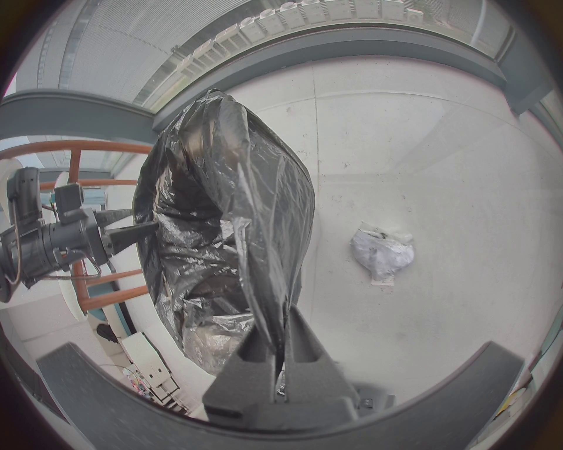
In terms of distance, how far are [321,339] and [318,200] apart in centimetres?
38.2

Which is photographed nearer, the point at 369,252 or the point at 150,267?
the point at 150,267

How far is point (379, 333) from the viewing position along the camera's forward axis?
11.69 inches

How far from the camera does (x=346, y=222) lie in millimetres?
314

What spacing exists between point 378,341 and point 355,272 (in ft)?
0.736

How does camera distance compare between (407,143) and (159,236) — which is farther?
(407,143)

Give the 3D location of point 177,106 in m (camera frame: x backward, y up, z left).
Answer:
(-0.443, 0.482, 0.419)

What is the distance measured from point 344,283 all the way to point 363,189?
21.4 centimetres

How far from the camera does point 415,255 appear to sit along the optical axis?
0.257 m

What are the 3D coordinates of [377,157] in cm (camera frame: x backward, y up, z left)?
(-27.2, 14.4, -20.5)

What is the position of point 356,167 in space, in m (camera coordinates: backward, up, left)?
(-0.293, 0.124, -0.162)

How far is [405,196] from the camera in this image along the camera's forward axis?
0.843 ft

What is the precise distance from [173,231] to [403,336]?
54.8 centimetres

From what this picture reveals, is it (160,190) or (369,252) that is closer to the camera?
(160,190)

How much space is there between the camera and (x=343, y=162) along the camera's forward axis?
303 mm

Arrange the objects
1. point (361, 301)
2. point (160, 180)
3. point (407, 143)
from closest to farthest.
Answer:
1. point (160, 180)
2. point (407, 143)
3. point (361, 301)

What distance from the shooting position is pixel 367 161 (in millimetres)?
281

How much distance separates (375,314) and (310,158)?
15.97 inches

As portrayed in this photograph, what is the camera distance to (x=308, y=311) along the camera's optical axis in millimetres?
370

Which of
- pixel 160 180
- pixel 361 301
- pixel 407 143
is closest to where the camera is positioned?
pixel 160 180

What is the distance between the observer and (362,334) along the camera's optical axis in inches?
12.39

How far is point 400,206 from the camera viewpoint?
26.4 cm

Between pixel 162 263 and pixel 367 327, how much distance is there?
0.457 meters
